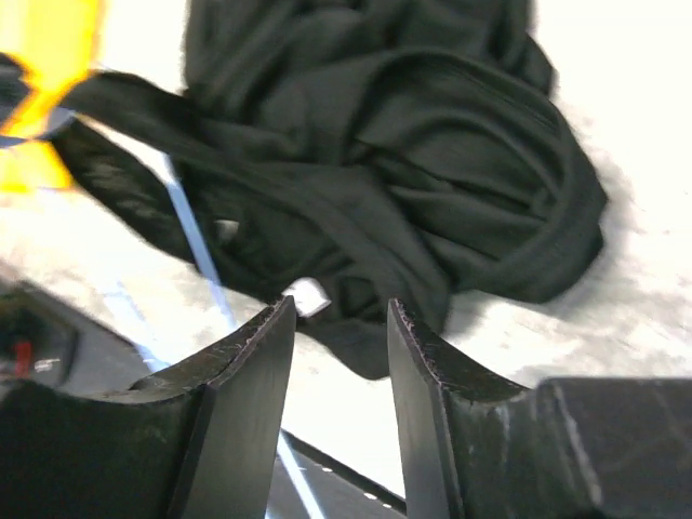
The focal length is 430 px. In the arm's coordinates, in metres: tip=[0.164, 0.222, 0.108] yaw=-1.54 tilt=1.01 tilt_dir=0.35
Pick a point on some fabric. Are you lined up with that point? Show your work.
Fabric: pixel (387, 151)
Going straight down, the gripper lands at: (429, 298)
Offset right in the picture: about -0.016 m
Offset up in the picture: about 0.082 m
Picture right, in the arm's axes = (cos(yaw), sin(yaw)) = (cos(-1.54), sin(-1.54)) = (0.031, -1.000)
Picture up, in the arm's axes = (-sin(yaw), cos(yaw)) = (1.000, 0.031)
Move = offset right * picture right + offset up * picture up = -0.016 * (0.031, -1.000) + 0.082 * (1.000, 0.031) = (0.082, 0.019) m
New position = tip + move = (0.164, 0.222) + (0.082, 0.019) = (0.246, 0.241) m
Length of the move = sqrt(0.082^2 + 0.019^2) = 0.084 m
Lined up (within 0.02 m)? 0.084 >= 0.02, so no
